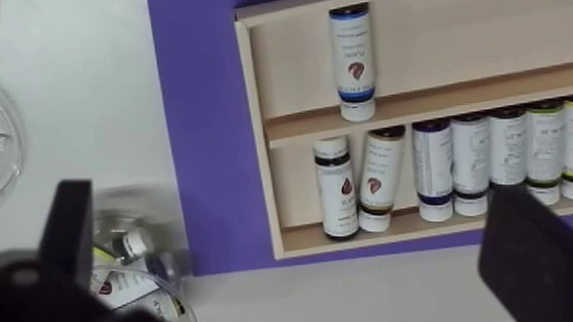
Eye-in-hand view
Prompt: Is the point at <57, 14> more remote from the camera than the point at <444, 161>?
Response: No.

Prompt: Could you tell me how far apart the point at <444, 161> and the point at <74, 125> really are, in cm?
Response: Somewhere around 25.8 centimeters.

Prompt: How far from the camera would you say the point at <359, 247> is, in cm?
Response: Roughly 55.8 centimeters.

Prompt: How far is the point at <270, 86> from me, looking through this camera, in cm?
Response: Estimated at 49.9 centimeters.

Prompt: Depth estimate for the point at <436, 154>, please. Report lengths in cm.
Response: It's about 52.8 centimeters away.

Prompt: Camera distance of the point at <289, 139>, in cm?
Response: Somewhere near 50.0 centimeters.

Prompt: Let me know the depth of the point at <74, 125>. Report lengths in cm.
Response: Approximately 48.8 centimeters.

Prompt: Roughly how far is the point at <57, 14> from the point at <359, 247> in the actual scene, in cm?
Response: 27.6 centimeters or so.

